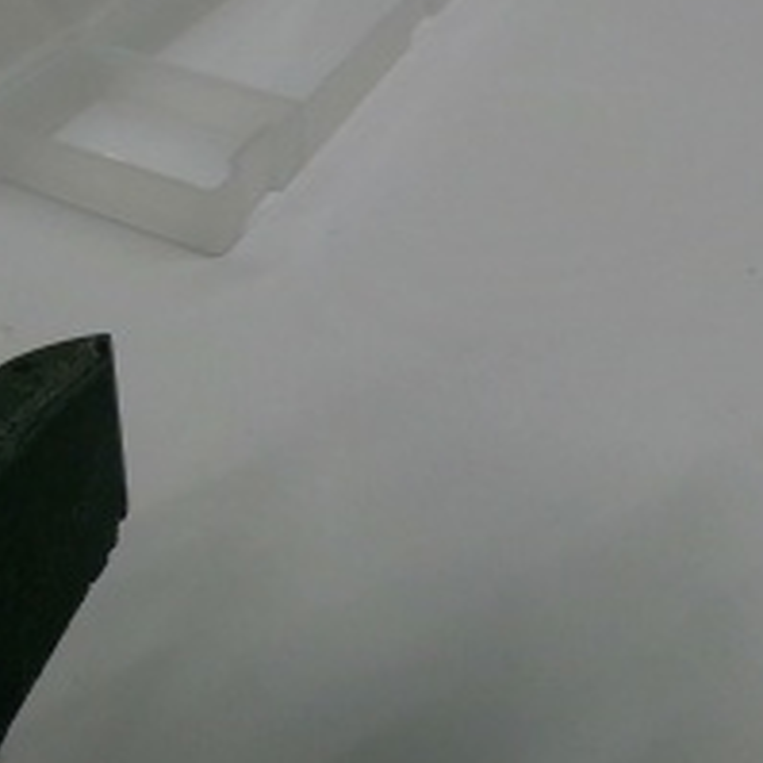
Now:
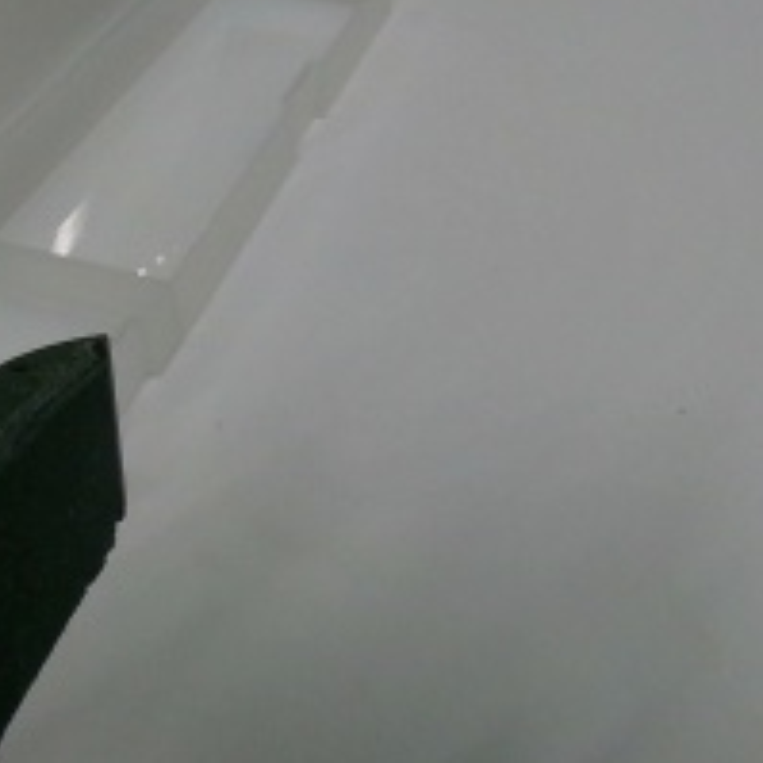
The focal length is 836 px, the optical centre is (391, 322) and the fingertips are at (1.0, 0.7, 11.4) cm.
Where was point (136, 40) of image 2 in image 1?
out of view
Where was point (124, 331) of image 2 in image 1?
[256, 139]
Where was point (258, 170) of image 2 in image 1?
[382, 37]
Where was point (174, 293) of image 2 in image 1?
[303, 119]
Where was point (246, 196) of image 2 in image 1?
[370, 55]
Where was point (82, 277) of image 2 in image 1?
[227, 94]
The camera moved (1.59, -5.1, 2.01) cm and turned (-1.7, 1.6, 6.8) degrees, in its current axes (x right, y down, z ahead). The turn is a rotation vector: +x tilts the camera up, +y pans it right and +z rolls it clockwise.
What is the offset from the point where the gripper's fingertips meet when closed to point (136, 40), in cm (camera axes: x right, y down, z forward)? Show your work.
Match in image 1: out of view, so can't triangulate
Depth by eye ≈ 28.6 cm
Right of the camera = (x - centre x) × depth / focal length = (136 - 391) × 28.6 / 836 = -8.7 cm
Down from the camera = (y - centre y) × depth / focal length = (40 - 322) × 28.6 / 836 = -9.6 cm
Offset = (right, down, depth) - fingertips = (-8.7, -9.6, 28.6) - (1.0, 0.7, 11.4) = (-9.7, -10.3, 17.2) cm
Between the fingers? no
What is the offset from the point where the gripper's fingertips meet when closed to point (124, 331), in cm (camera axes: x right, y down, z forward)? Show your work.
Match in image 1: (256, 139)
Lens distortion: small
With the camera's turn undone = (256, 139) rotated by (1.7, -1.6, -6.8) degrees = (208, 131)
Shift in y = 131 - 331 = -200 px
Pixels from centre = 131 - 322 = -191 px
Depth = (focal length × move down - pixels from centre × move ahead) / shift = (836 × (-5.1) - (-191) × 2.01) / (-200) = (-4263.6 - (-383.91)) / (-200) = -3879.69 / (-200) = 19.4 cm
Right of the camera = (x - centre x) × depth / focal length = (124 - 391) × 19.4 / 836 = -6.2 cm
Down from the camera = (y - centre y) × depth / focal length = (331 - 322) × 19.4 / 836 = 0.2 cm
Offset = (right, down, depth) - fingertips = (-6.2, 0.2, 19.4) - (1.0, 0.7, 11.4) = (-7.2, -0.5, 8.0) cm
Between the fingers? no
